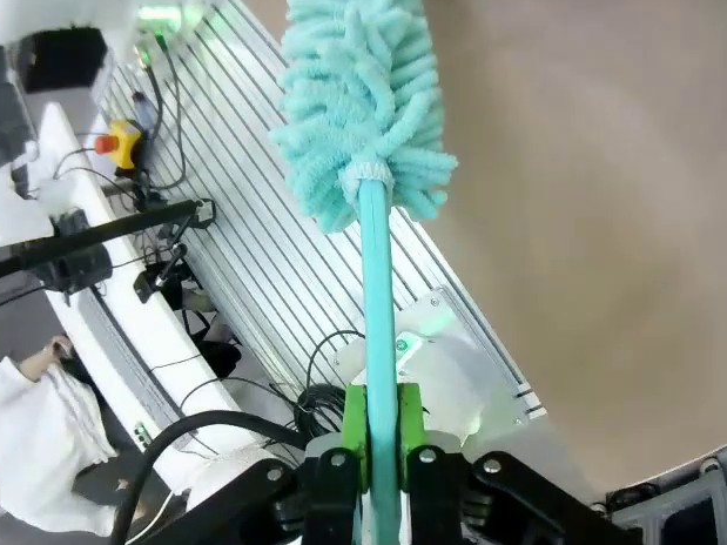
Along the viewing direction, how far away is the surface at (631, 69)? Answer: 262 mm
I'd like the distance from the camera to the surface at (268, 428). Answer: 458 mm
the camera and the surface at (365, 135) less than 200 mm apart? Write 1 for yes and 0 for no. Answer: 1
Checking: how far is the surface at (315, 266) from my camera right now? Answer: 649 mm
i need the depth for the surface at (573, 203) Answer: 322 mm
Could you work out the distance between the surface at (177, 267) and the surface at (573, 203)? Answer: 715 mm
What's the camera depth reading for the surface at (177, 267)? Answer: 785 mm
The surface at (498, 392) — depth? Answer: 553 mm
